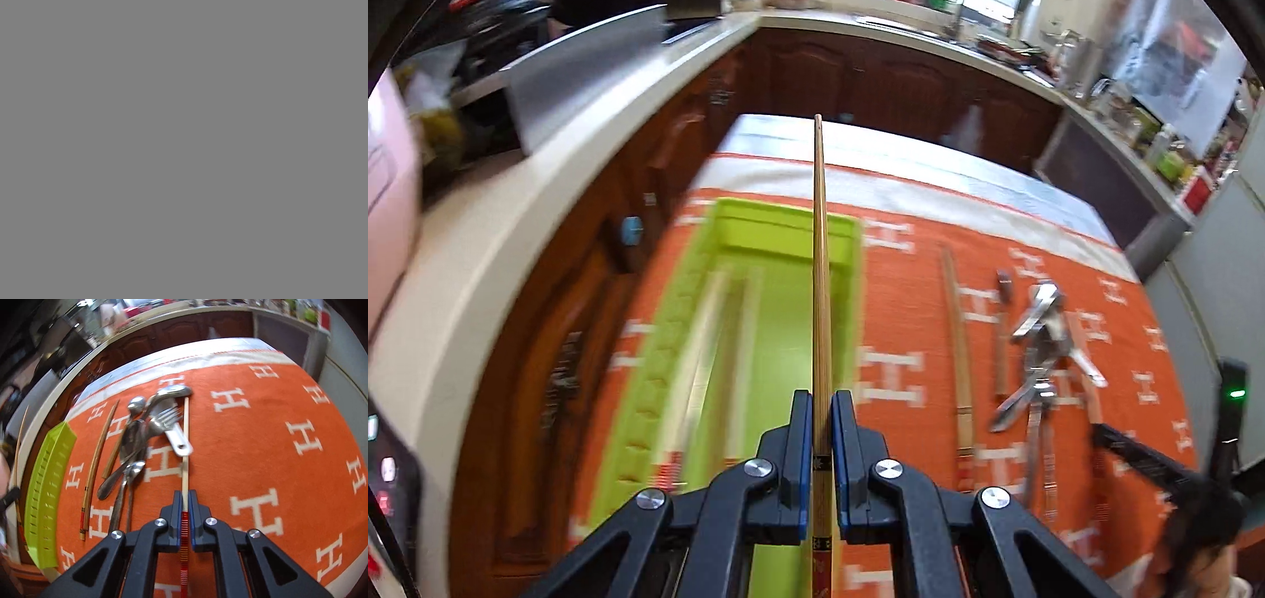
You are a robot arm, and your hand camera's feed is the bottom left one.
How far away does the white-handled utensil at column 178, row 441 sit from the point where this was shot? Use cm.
~13.8 cm
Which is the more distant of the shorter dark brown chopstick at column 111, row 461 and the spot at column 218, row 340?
The spot at column 218, row 340
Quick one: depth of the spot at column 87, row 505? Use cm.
~14.8 cm
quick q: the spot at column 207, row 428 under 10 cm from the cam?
No
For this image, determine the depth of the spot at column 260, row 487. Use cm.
~11.5 cm
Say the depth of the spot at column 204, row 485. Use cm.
~13.0 cm
